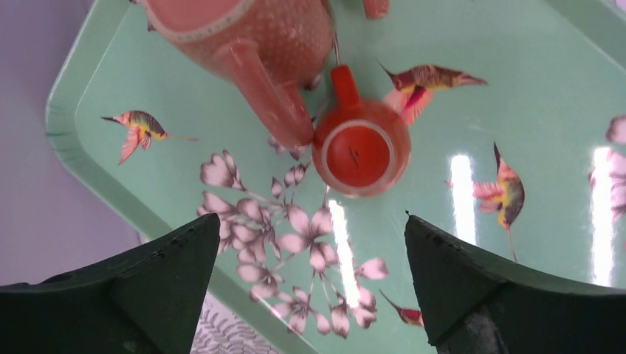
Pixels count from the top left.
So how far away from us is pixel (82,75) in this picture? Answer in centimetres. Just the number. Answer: 24.0
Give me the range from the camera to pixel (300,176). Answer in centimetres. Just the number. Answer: 23.1
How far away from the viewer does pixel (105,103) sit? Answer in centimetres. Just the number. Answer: 24.8
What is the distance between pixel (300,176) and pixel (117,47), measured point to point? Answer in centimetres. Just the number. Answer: 16.9
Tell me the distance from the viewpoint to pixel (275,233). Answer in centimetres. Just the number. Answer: 24.4
